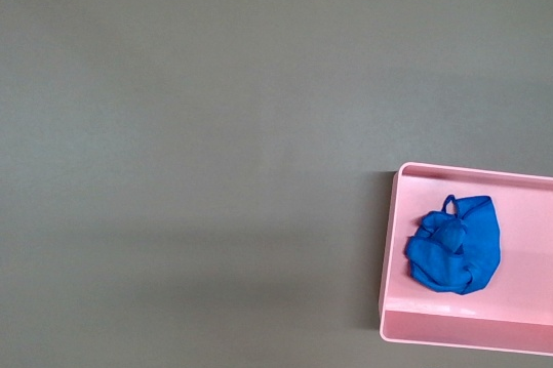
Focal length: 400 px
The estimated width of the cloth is 0.140 metres.
